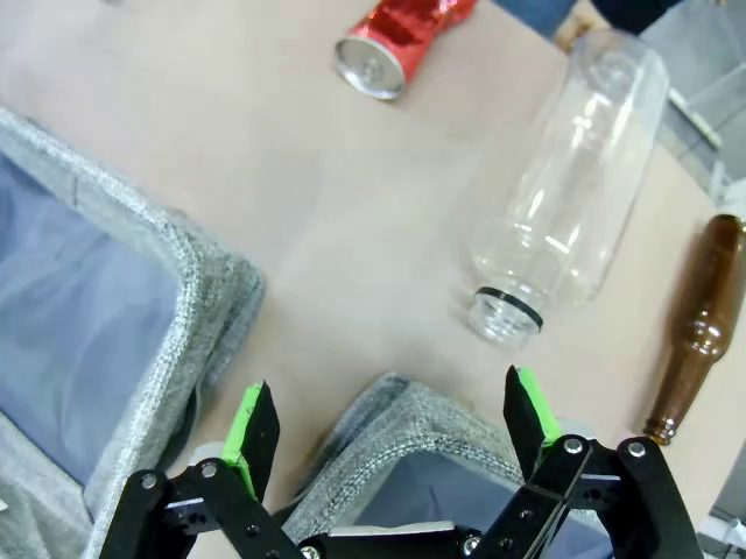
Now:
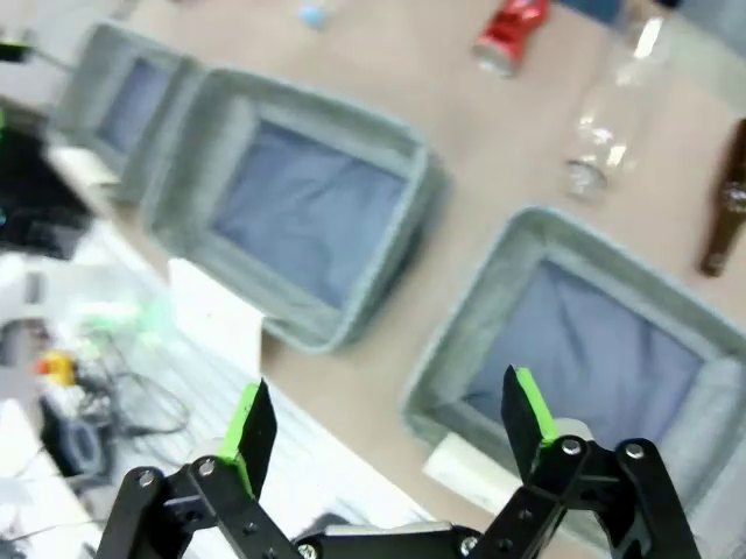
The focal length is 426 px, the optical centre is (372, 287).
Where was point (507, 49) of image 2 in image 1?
[398, 54]
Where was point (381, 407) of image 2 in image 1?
out of view
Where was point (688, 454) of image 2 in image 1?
out of view
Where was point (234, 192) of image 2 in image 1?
out of view
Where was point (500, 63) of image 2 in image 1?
[380, 77]
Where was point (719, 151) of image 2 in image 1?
[682, 252]
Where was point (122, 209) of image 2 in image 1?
out of view
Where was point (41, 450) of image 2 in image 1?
out of view
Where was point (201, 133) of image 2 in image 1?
out of view
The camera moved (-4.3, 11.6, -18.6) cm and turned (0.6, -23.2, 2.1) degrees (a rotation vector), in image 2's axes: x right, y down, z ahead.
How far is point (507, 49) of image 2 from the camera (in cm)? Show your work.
Same point in image 1: (398, 54)
Lens distortion: too large to triangulate
Depth: about 39.0 cm
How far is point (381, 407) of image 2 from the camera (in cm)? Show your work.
Same point in image 1: out of view, so can't triangulate
Depth: about 43.5 cm
